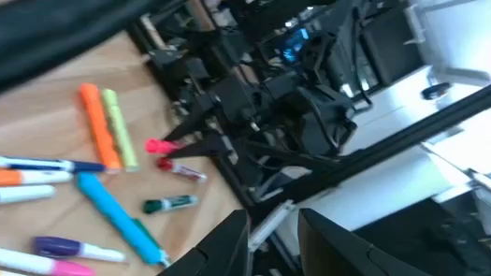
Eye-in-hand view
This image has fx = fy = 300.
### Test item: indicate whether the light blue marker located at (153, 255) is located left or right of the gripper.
left

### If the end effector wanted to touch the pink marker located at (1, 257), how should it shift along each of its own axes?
left 17.4 cm / down 6.6 cm / forward 7.0 cm

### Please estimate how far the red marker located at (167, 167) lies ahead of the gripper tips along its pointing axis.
34.9 cm

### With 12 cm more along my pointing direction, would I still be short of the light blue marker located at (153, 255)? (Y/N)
Y

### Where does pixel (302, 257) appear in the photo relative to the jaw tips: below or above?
below

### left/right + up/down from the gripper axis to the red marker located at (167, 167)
left 13.6 cm / down 10.0 cm

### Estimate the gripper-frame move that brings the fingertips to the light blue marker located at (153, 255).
left 11.3 cm / down 14.3 cm / forward 18.0 cm

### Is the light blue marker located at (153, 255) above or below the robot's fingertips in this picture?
below

